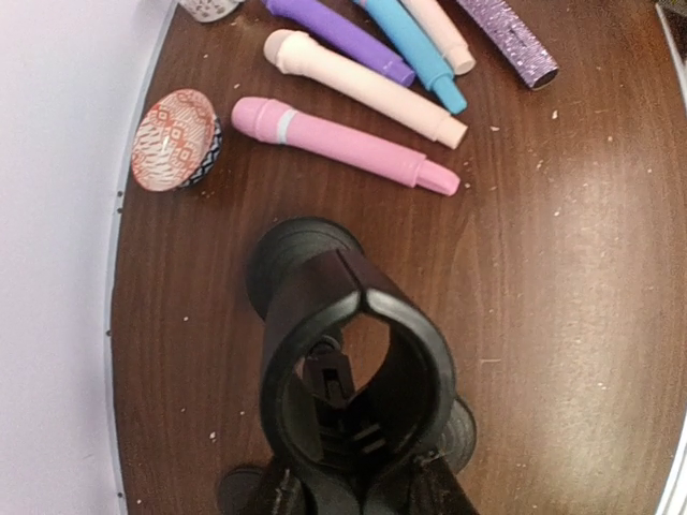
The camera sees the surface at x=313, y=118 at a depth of 325 mm.
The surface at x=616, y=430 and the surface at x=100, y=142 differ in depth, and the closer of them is the surface at x=616, y=430.
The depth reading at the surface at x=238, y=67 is 386 mm.
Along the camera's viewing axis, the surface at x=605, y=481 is 268 mm out.
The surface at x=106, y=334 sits 425 mm from the camera.
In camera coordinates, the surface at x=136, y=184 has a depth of 410 mm.
